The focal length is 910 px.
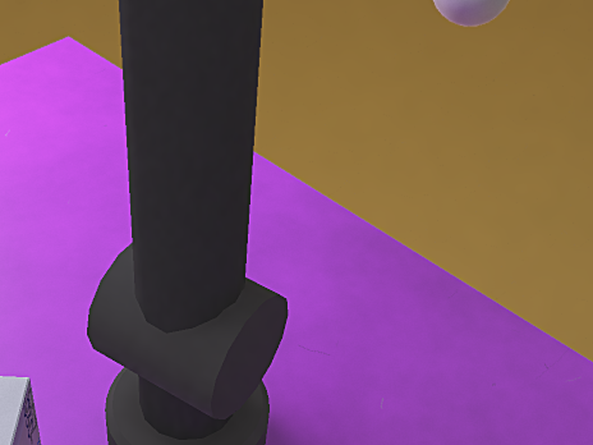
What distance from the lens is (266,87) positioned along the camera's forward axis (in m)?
1.982

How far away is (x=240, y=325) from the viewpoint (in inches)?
16.20

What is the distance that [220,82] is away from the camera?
12.93 inches

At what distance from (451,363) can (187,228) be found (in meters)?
0.263

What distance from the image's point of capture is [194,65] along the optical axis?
32.0 cm

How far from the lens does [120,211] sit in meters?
0.652

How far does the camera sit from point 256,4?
32.1 cm

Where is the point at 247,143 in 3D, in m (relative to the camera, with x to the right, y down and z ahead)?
(-0.020, -0.031, 0.362)

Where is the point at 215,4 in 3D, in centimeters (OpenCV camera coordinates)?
(-2.7, -7.3, 30.6)

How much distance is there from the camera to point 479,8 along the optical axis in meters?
0.615

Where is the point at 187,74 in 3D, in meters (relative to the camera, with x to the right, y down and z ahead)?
(-0.039, -0.052, 0.323)

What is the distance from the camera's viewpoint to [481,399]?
0.555 metres

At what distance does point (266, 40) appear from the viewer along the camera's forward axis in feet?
6.983
